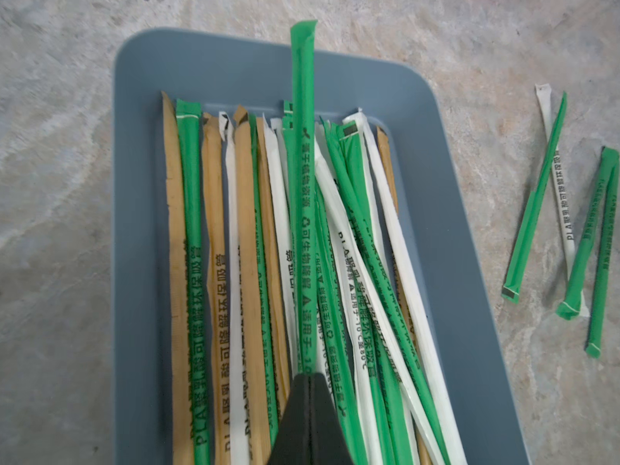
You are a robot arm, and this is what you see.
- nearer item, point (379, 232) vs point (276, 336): point (276, 336)
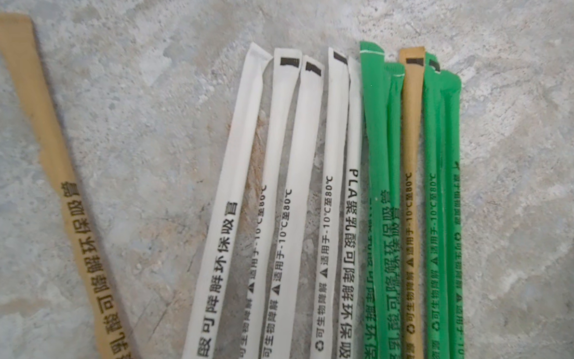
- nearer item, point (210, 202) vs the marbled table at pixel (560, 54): point (210, 202)
